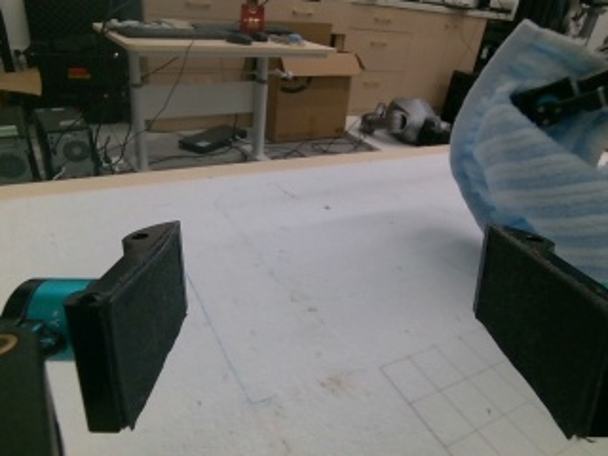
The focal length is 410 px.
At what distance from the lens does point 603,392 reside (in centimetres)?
6.6

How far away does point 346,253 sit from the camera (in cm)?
31.6

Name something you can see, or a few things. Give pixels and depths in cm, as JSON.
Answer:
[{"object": "towel", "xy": [544, 179], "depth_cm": 26.3}]

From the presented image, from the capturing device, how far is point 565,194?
0.843ft

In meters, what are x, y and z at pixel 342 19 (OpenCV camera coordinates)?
(0.251, -1.348, 2.670)

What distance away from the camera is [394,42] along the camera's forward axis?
2932mm

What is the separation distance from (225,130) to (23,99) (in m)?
1.048

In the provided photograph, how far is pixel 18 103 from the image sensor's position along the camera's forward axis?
81.09 inches

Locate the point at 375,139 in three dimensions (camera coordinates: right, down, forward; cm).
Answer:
(45.3, -56.5, 265.3)

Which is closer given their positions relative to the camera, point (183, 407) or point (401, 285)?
point (183, 407)

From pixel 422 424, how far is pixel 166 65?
6.537 feet

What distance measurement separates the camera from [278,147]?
2428 mm

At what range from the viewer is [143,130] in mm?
1751

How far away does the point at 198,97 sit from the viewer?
186.9 cm

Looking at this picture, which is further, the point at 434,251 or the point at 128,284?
the point at 434,251

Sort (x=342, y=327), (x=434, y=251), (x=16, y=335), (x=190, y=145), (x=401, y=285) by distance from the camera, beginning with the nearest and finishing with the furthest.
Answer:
(x=16, y=335) < (x=342, y=327) < (x=401, y=285) < (x=434, y=251) < (x=190, y=145)

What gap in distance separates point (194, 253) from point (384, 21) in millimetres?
2968

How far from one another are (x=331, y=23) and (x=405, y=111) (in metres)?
0.741
